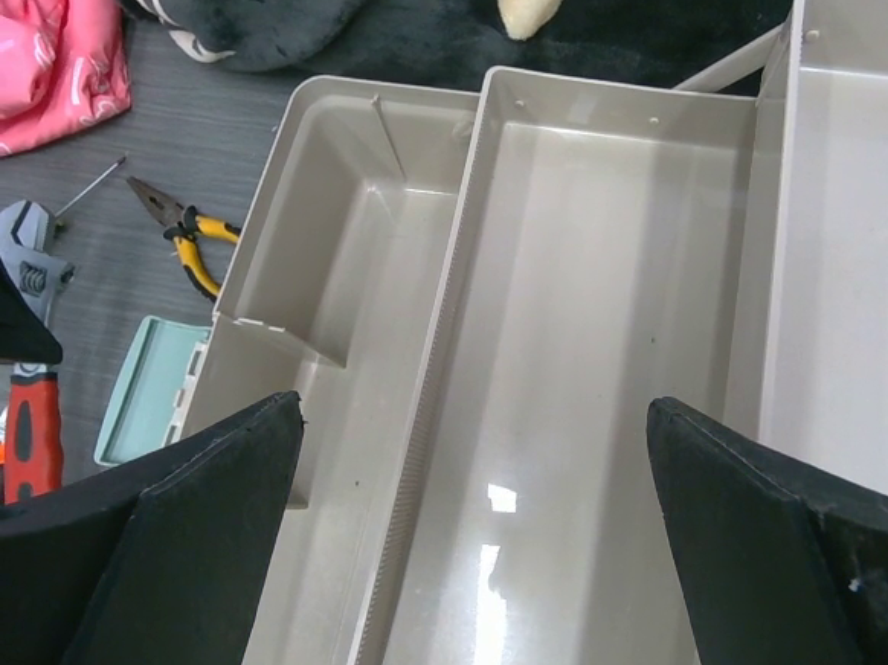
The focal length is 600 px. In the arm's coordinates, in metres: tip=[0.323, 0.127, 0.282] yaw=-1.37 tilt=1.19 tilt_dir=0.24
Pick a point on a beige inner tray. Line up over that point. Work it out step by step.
Beige inner tray: pixel (327, 299)
Going straight down, the gripper lands at: (506, 465)
Error right in the picture ≈ -0.138 m
Error up in the picture ≈ 0.133 m
Picture right, in the arm's axes = (cos(yaw), sin(yaw)) = (cos(-1.37), sin(-1.37)) = (0.199, -0.980)
Picture up, in the arm's axes = (-sin(yaw), cos(yaw)) = (0.980, 0.199)
Move = error right · picture right + error up · picture up = -0.138 · (0.199, -0.980) + 0.133 · (0.980, 0.199) = (0.103, 0.162) m
New position = tip + move = (0.323, 0.127) + (0.103, 0.162) = (0.426, 0.289) m
Distance to move = √(0.103² + 0.162²) = 0.192 m
Lined up to begin with (within 0.02 m)? 0.192 ≥ 0.02, so no
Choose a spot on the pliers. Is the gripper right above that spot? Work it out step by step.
Pliers: pixel (185, 223)
Going straight down, the gripper lands at: (506, 465)
Error right in the picture ≈ -0.256 m
Error up in the picture ≈ 0.199 m
Picture right, in the arm's axes = (cos(yaw), sin(yaw)) = (cos(-1.37), sin(-1.37)) = (0.199, -0.980)
Picture up, in the arm's axes = (-sin(yaw), cos(yaw)) = (0.980, 0.199)
Move = error right · picture right + error up · picture up = -0.256 · (0.199, -0.980) + 0.199 · (0.980, 0.199) = (0.144, 0.290) m
New position = tip + move = (0.323, 0.127) + (0.144, 0.290) = (0.467, 0.417) m
Distance to move = √(0.144² + 0.290²) = 0.324 m
Lined up (within 0.02 m)? 0.324 ≥ 0.02, so no
